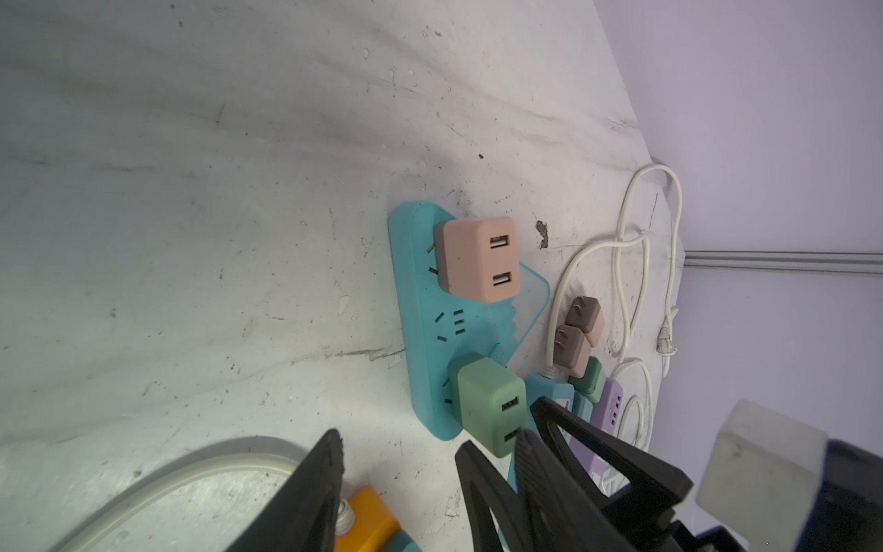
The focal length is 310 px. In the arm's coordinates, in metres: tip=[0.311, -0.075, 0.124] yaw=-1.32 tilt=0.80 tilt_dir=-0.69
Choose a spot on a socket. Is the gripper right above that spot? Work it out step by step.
Socket: at (420, 325)
Spot straight below the gripper: (307, 363)
Error right in the image ≈ 0.059 m
Error up in the image ≈ 0.017 m
Image right, in the arm's axes = (cos(yaw), sin(yaw)) = (cos(-1.32), sin(-1.32)) = (0.248, -0.969)
Image up, in the arm's axes = (-sin(yaw), cos(yaw)) = (0.969, 0.248)
Move = error right × image right + error up × image up = 0.059 × (0.248, -0.969) + 0.017 × (0.969, 0.248) = (0.031, -0.053) m
New position = tip + move = (0.311, -0.075) + (0.031, -0.053) = (0.342, -0.128) m
Distance to move = √(0.031² + (-0.053)²) = 0.061 m
Lined up (within 0.02 m)? 0.061 ≥ 0.02, so no
